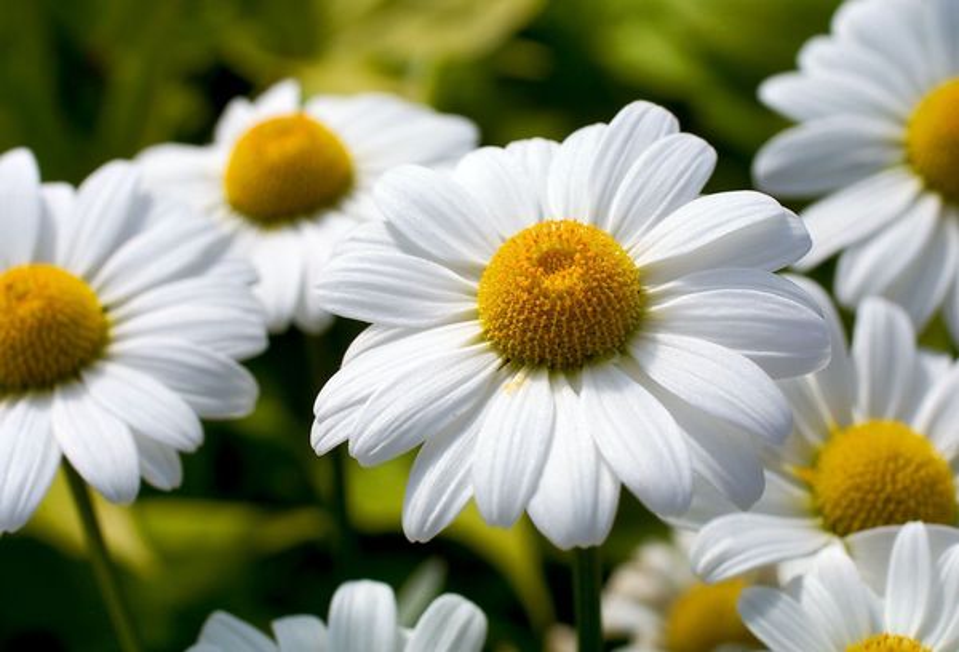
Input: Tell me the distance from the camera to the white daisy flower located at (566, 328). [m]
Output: It's roughly 0.202 metres from the lens.
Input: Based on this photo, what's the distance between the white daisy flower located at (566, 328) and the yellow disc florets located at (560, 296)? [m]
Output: Somewhere around 0.003 metres.
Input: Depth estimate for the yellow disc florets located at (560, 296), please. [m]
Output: Roughly 0.202 metres from the viewpoint.
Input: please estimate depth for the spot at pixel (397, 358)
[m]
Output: Its depth is about 0.203 metres.
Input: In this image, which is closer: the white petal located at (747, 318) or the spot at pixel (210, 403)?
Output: The white petal located at (747, 318) sits closer.
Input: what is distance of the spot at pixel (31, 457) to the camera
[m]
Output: Roughly 0.217 metres.
